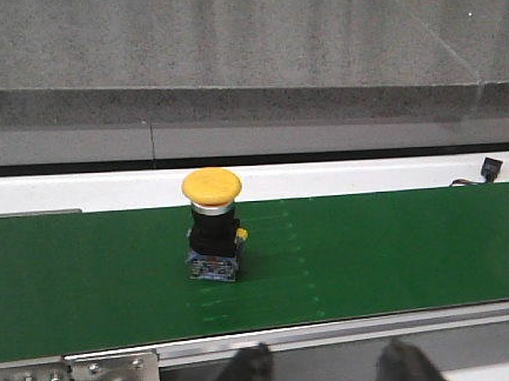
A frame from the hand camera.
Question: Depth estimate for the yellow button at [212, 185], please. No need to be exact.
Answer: The estimated depth of the yellow button at [212, 185] from the camera is 15 inches.

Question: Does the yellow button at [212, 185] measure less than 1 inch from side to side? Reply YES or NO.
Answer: NO

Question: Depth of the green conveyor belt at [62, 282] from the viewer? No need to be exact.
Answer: The depth of the green conveyor belt at [62, 282] is 16 inches.

